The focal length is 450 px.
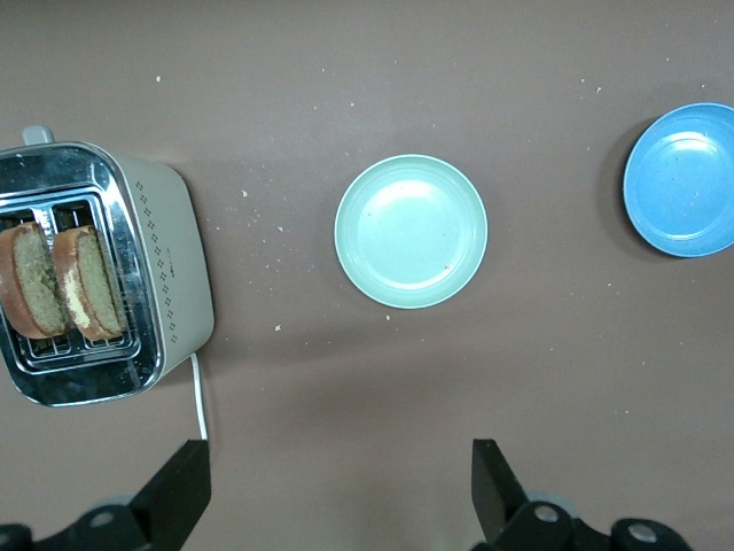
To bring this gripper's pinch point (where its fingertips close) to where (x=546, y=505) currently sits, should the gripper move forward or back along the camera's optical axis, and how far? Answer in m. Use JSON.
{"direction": "back", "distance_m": 0.059}

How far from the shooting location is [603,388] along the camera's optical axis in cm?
63.6

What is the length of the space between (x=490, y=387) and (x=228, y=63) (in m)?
0.556

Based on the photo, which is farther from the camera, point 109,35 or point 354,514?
point 354,514

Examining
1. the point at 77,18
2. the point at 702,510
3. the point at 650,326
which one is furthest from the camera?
the point at 702,510

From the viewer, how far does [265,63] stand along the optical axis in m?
0.561

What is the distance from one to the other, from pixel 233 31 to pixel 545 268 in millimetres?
510

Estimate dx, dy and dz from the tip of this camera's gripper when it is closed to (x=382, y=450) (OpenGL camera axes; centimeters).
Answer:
(2.7, -18.2, -47.4)

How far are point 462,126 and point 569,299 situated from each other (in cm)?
27.8

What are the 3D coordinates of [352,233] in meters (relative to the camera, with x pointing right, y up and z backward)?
(-0.024, 0.062, -0.585)

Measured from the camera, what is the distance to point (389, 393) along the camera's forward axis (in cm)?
62.7

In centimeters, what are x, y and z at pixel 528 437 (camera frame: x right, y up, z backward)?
(22.9, -22.9, -64.3)

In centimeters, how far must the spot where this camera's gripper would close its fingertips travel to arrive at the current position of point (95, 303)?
32.4

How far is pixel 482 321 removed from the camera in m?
0.617

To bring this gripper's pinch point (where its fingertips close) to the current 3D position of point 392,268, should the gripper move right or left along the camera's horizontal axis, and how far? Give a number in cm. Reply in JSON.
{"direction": "right", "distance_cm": 4.0}

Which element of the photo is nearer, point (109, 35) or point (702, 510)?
point (109, 35)

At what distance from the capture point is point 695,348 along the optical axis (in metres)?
0.632

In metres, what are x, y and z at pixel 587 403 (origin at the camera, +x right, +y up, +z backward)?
(0.314, -0.178, -0.639)

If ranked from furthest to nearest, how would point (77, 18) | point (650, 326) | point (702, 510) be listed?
point (702, 510) > point (650, 326) > point (77, 18)

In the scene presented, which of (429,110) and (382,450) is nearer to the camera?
(429,110)

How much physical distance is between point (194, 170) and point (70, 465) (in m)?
0.454

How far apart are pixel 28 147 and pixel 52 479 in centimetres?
48.6

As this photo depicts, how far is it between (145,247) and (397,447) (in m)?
0.430

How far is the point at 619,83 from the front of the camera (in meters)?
0.578

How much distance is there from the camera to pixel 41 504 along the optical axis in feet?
2.079

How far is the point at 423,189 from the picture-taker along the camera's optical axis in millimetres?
582

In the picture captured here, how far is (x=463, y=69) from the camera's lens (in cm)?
57.0
